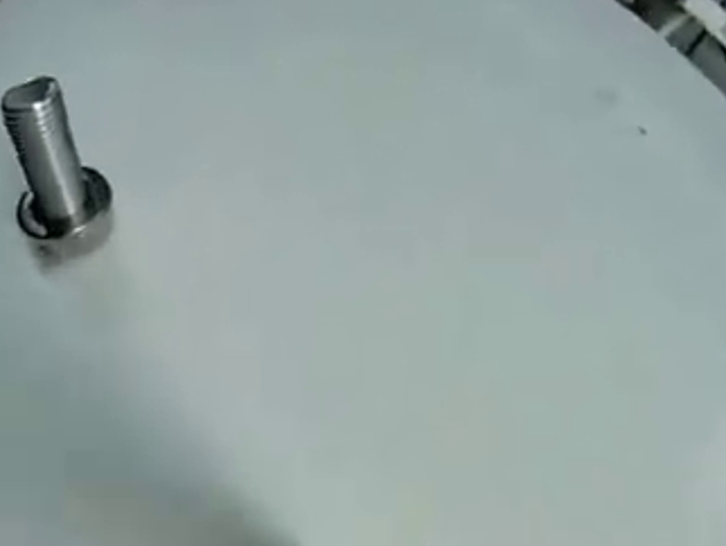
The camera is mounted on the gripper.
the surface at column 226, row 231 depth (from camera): 17.8cm
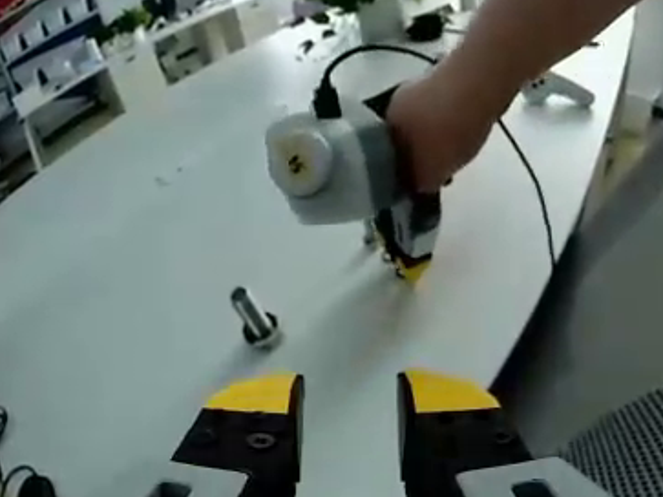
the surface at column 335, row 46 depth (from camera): 97.5cm
